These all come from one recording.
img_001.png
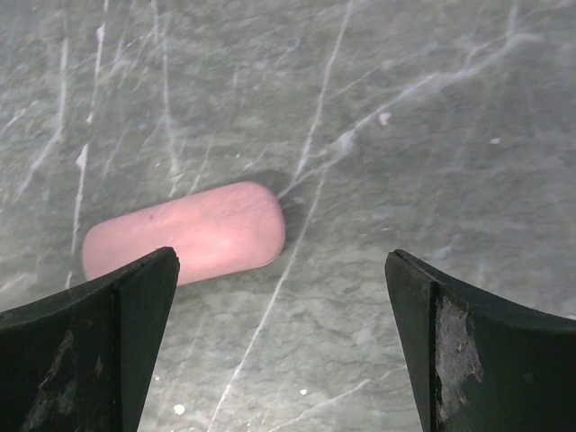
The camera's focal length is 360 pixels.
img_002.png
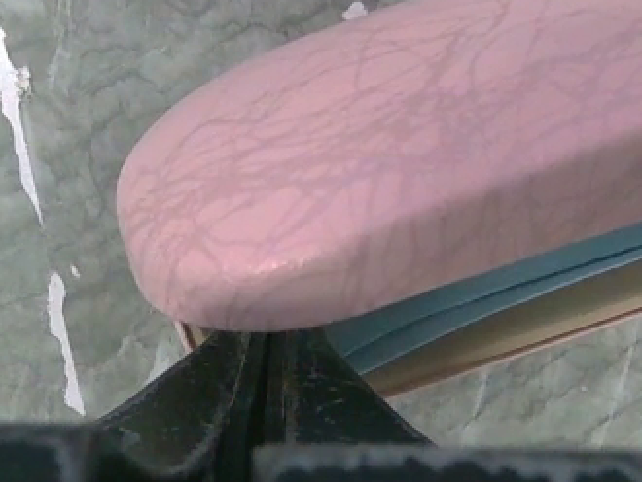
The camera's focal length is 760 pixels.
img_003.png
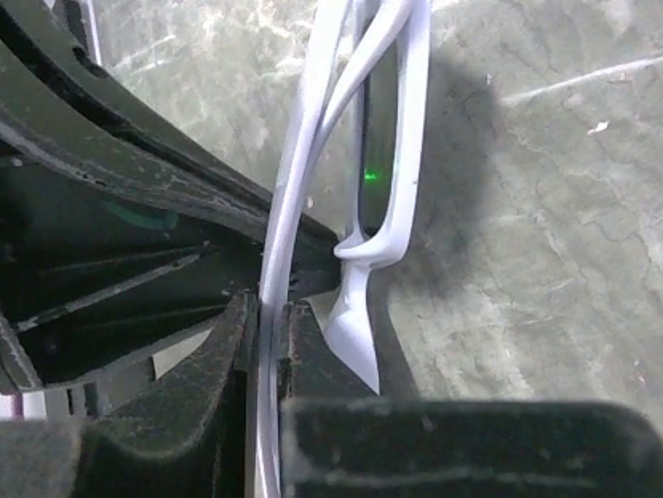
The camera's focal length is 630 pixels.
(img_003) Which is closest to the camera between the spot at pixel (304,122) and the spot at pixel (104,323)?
The spot at pixel (304,122)

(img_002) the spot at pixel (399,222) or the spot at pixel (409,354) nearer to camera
The spot at pixel (399,222)

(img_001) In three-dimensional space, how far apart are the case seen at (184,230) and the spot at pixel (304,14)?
19.6 centimeters

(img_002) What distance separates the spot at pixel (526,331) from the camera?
17.1 centimeters

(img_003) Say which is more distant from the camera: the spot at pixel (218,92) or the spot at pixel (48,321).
The spot at pixel (218,92)

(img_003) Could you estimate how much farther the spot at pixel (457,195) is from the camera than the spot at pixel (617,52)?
2.8 centimeters

